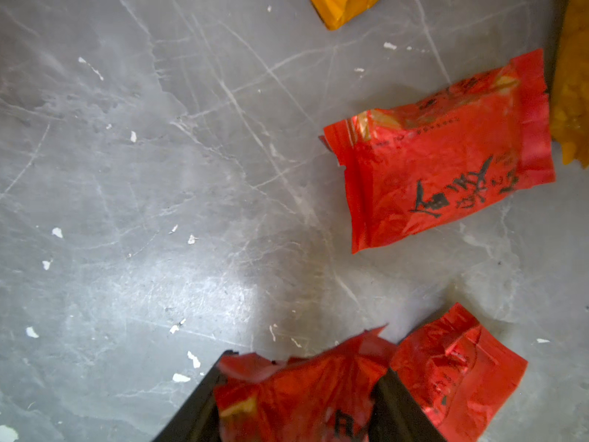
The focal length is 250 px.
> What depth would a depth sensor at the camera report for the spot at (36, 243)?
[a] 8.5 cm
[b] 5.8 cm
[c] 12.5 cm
c
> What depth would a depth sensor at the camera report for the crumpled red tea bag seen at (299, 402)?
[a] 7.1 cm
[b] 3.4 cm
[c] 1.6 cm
a
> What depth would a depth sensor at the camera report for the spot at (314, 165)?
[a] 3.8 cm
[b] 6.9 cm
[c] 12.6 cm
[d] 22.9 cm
c
